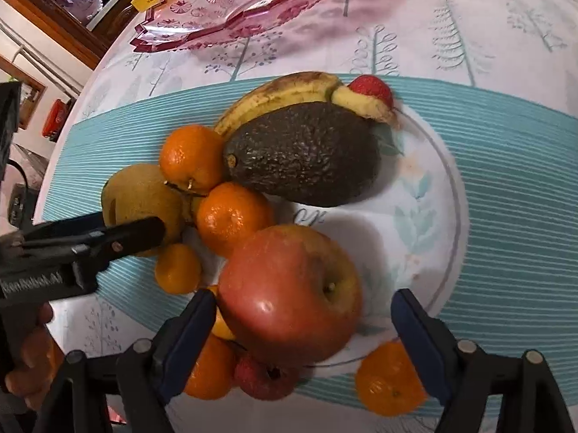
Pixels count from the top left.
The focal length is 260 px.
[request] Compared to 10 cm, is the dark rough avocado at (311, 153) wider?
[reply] no
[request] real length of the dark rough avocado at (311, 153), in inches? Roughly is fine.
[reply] I'd guess 3 in.
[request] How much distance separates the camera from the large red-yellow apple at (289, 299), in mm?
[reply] Looks like 96 mm.
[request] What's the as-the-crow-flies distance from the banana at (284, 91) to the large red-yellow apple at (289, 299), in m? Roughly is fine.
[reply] About 0.12 m apart.
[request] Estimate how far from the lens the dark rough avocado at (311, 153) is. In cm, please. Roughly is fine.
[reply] The dark rough avocado at (311, 153) sits about 11 cm away.
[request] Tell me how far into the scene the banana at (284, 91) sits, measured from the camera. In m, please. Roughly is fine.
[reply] Roughly 0.15 m from the viewpoint.
